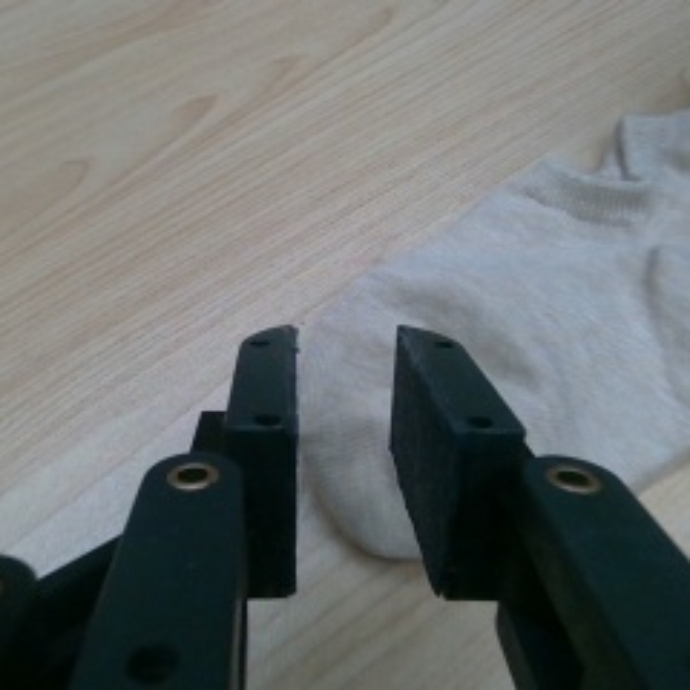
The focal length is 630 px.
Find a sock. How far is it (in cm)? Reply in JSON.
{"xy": [636, 286], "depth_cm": 16.3}
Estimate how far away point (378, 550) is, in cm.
13.2
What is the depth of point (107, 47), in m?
0.24
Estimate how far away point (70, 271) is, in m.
0.18
